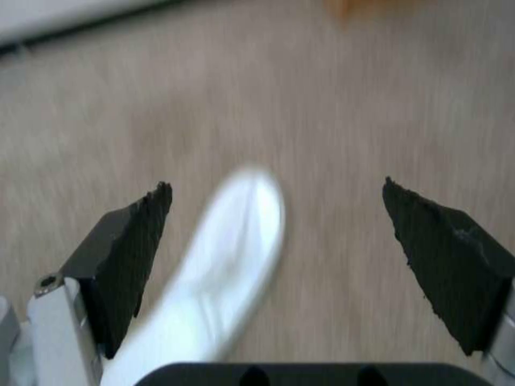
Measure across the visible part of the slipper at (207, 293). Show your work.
Actual size ≈ 9.2 cm
Opposite edges: (177, 273), (246, 319)
Size in the image = √((246 - 177)² + (319 - 273)²) = 83 px
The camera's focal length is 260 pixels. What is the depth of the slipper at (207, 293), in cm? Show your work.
Distance = focal length × actual size / size in the image = 260 × 9.2 / 83 = 28.8 cm
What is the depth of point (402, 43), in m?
0.533
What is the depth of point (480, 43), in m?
0.490
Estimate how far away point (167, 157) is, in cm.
45.2
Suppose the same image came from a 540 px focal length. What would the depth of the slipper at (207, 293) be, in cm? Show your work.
Distance = focal length × actual size / size in the image = 540 × 9.2 / 83 = 59.9 cm
